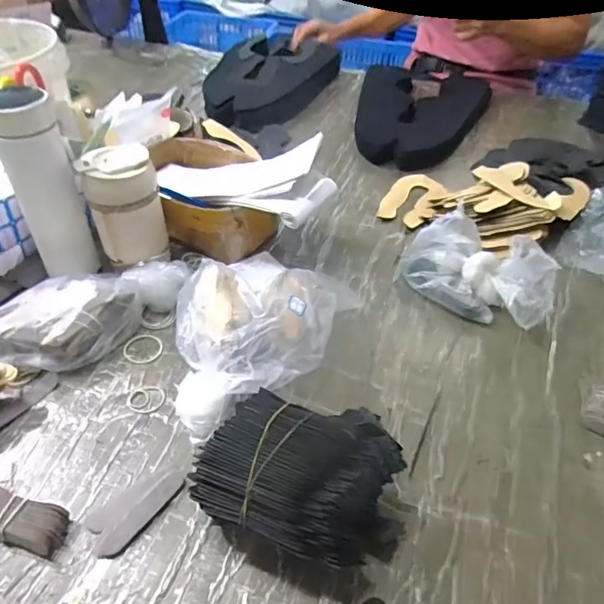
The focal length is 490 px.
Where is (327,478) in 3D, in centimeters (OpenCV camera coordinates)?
(1.9, 13.5, 37.4)

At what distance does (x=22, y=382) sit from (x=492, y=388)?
1.646 ft

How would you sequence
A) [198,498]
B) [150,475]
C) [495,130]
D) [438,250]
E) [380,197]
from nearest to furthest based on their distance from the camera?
1. [198,498]
2. [150,475]
3. [438,250]
4. [380,197]
5. [495,130]

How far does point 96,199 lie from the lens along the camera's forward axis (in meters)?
0.543

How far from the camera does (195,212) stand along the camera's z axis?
0.615 metres

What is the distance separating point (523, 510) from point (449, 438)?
0.283 feet

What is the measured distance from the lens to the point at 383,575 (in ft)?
1.294

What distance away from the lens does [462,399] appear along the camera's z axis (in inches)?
20.13

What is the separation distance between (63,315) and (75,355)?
0.144 feet

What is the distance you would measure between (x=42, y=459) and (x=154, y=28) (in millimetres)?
1106

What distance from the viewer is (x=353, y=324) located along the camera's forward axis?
572 mm

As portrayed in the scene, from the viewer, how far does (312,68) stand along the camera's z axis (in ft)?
3.177

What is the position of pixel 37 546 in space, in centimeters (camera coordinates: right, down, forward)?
(-21.5, 19.8, 39.8)

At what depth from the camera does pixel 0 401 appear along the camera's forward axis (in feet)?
1.626

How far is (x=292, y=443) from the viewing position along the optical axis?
0.382 m

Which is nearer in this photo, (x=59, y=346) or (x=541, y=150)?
(x=59, y=346)

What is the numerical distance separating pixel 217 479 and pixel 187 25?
6.380 ft

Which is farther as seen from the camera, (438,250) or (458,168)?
(458,168)

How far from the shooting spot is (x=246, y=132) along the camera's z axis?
35.61 inches

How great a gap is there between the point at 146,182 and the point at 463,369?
0.414 metres

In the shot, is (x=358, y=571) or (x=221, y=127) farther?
(x=221, y=127)

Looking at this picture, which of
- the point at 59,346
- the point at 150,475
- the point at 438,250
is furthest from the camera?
the point at 438,250

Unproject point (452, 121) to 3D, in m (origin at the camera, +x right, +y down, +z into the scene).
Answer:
(0.258, -0.310, 0.843)
